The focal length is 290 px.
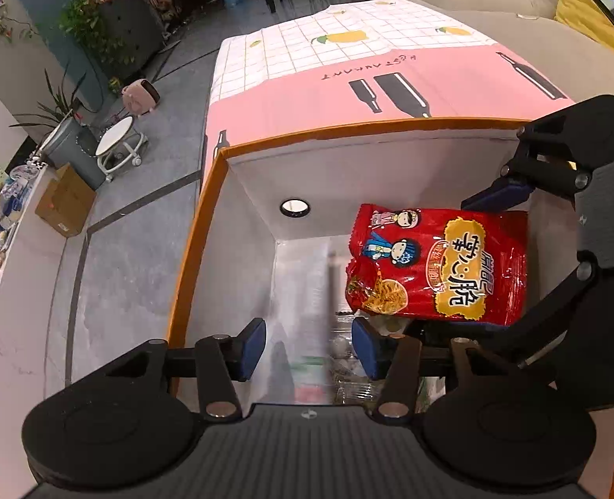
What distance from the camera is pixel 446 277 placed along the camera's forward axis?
0.15 meters

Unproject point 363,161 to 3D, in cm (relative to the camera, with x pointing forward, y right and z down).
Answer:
(17.8, 3.5, -5.6)

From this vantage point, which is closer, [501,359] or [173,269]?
[501,359]

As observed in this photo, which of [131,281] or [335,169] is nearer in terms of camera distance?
[335,169]

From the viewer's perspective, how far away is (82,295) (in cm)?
89.1

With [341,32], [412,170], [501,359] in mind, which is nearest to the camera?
[501,359]

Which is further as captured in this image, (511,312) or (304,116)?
(304,116)

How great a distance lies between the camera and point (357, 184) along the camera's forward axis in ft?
0.65

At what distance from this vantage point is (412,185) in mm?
192

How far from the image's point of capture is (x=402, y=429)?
0.05 metres

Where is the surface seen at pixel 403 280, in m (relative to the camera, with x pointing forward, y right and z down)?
(0.159, 0.054, 0.017)

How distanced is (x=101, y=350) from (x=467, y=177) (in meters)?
1.04

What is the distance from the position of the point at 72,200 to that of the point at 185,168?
0.64m

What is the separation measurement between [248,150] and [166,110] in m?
1.69

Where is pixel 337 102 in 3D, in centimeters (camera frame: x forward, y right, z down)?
(36.5, 4.1, -20.1)

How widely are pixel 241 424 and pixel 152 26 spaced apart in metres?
4.02

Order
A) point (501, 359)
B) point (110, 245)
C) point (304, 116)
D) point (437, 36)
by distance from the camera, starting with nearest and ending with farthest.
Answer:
point (501, 359), point (304, 116), point (437, 36), point (110, 245)

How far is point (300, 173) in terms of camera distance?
0.626 feet

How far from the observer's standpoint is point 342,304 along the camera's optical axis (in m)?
0.22

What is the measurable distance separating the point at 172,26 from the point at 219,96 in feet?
14.42

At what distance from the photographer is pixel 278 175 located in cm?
19.2

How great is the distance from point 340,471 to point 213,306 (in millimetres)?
123

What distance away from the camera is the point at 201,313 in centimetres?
13.9
